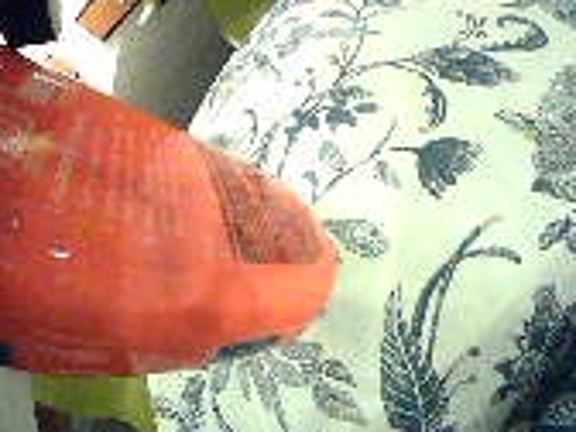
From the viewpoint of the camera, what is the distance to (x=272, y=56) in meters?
0.199

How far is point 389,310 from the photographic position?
117 mm

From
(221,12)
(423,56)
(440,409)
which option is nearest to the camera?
(440,409)

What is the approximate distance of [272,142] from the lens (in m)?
0.174

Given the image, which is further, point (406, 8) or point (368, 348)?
point (406, 8)

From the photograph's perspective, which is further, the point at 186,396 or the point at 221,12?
the point at 221,12

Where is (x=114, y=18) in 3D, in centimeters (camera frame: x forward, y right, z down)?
(269.9, -262.3, -279.6)

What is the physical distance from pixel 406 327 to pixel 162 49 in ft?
8.868

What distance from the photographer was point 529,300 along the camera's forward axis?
88 millimetres

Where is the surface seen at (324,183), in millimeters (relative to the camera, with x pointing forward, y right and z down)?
(149, 21, -19)

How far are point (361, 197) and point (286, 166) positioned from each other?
5.4cm

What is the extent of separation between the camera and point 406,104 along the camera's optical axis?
0.137m

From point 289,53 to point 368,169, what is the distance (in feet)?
0.423

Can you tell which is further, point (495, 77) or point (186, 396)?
point (186, 396)

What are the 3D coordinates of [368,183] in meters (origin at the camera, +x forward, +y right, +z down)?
(0.137, 0.044, -0.018)

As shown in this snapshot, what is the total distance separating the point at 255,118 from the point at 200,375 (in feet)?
0.618

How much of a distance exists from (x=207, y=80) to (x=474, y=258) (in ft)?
5.455

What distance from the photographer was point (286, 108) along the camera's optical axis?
0.577ft

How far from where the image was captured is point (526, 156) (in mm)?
101

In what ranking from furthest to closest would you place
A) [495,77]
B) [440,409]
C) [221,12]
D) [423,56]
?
[221,12], [423,56], [495,77], [440,409]

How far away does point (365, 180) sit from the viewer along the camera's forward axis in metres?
0.138

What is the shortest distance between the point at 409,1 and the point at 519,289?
8.81 inches

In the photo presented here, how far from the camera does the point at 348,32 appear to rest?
0.558ft
